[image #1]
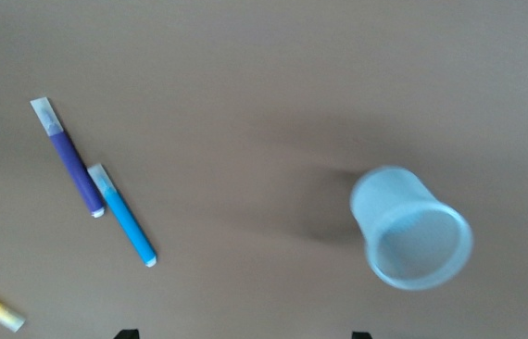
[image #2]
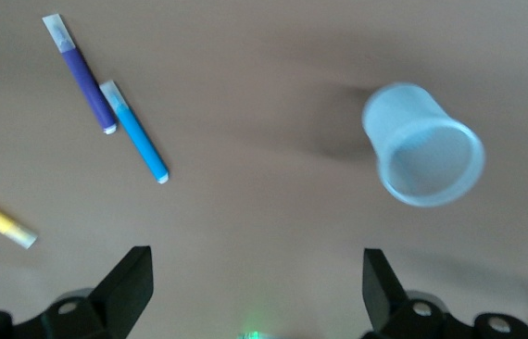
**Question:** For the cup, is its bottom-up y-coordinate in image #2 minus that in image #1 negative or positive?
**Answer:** Positive

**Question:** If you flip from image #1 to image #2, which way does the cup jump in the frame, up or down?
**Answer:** Up

